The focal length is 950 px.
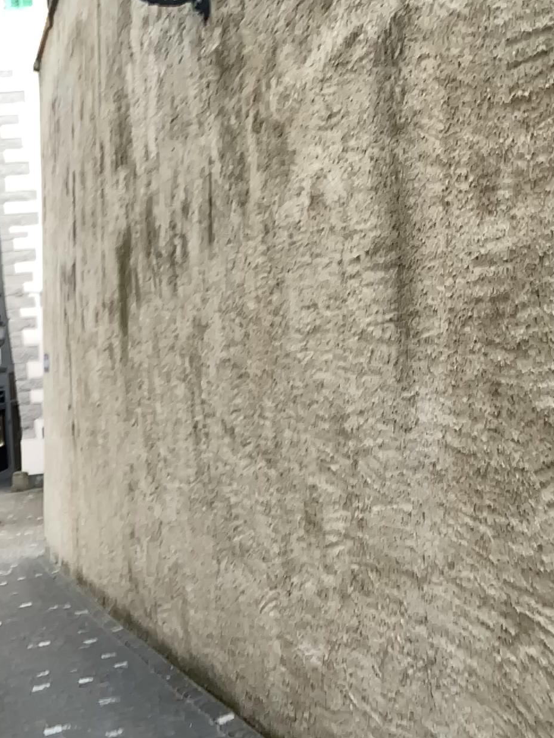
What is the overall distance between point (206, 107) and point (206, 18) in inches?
17.1

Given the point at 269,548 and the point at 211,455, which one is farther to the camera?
the point at 211,455

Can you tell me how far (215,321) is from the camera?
4680mm

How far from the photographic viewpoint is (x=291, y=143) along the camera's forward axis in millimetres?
3502

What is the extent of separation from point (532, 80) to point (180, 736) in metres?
3.44

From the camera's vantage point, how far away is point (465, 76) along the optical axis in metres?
2.37

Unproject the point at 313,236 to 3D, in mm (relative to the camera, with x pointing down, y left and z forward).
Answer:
(-468, -130, 3349)

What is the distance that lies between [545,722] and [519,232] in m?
1.11

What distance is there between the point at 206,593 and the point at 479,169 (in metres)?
3.31

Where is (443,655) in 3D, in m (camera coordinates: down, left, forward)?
(0.78, -0.45, 2.69)

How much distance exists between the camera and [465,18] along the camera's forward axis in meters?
2.36

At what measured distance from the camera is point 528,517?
2247 millimetres

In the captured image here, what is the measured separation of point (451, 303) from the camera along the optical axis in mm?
2493

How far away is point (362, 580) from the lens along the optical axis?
10.4 ft

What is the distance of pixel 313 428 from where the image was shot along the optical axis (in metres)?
3.49

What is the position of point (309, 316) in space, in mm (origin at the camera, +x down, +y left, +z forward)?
(-189, -116, 3448)

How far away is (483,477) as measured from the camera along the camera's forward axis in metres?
2.42

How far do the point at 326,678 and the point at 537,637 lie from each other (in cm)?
144

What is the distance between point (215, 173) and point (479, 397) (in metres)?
2.45
